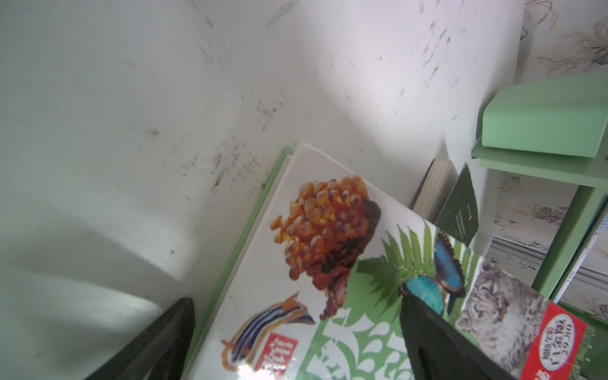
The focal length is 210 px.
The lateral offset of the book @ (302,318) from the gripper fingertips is 0.1 cm right.
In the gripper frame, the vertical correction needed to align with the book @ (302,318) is 0.3 cm down.
